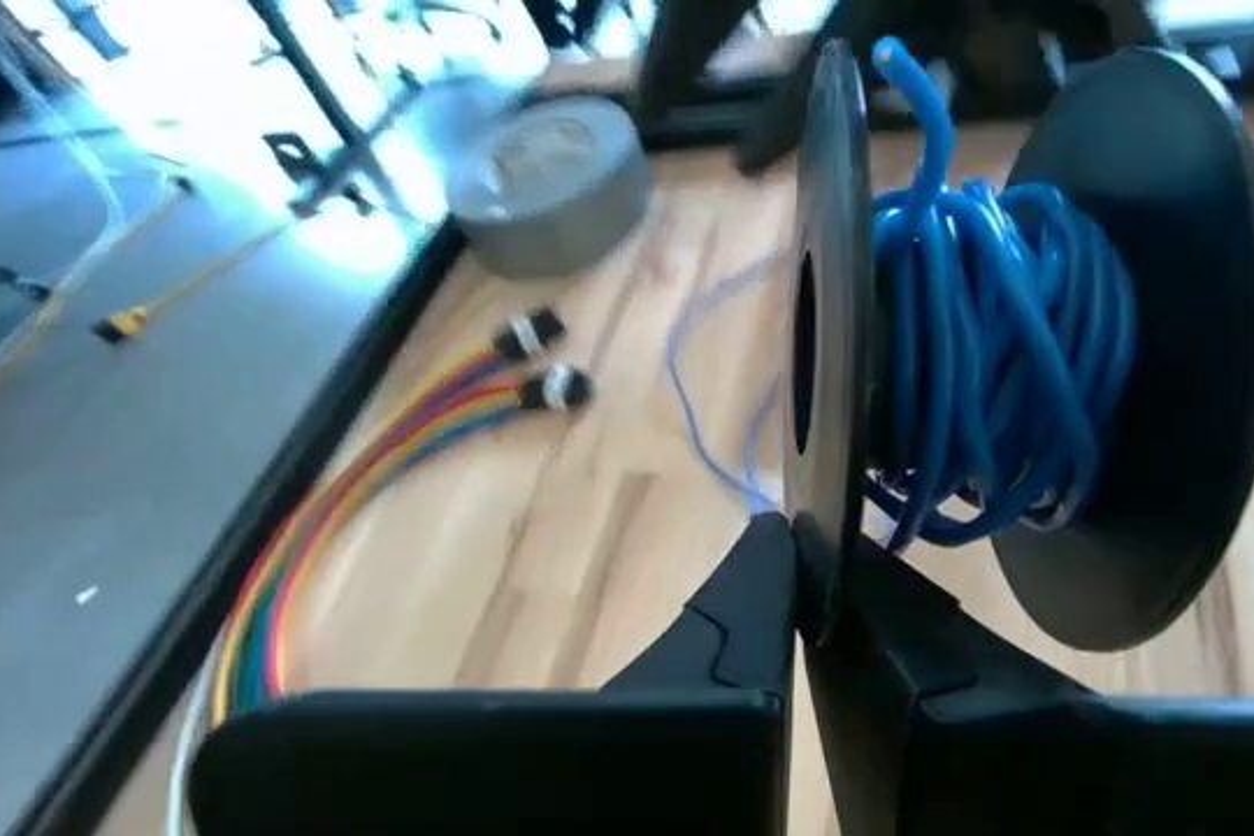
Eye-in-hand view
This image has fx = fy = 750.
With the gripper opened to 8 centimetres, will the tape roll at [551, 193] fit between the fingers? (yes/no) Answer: No.
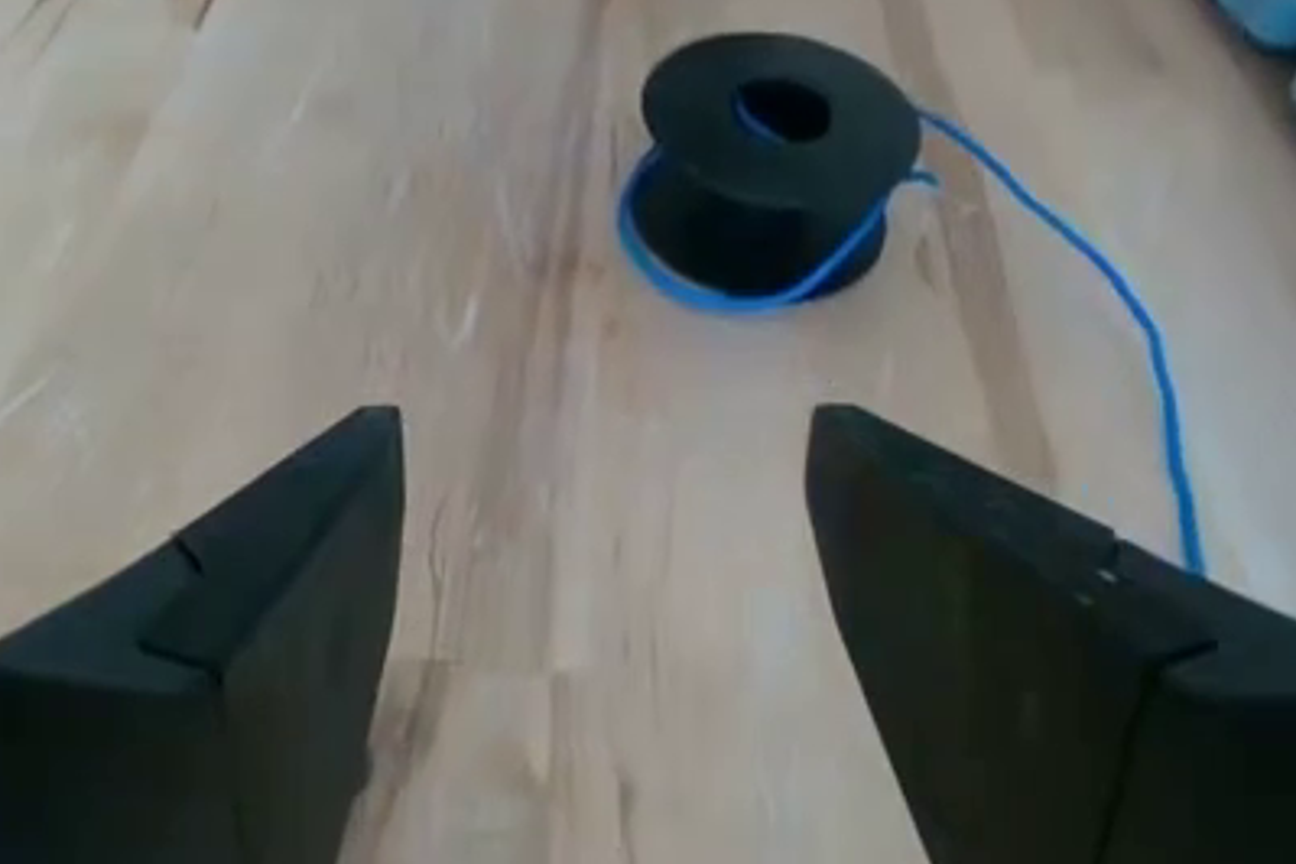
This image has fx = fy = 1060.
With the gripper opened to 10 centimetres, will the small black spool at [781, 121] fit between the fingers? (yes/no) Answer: Yes.
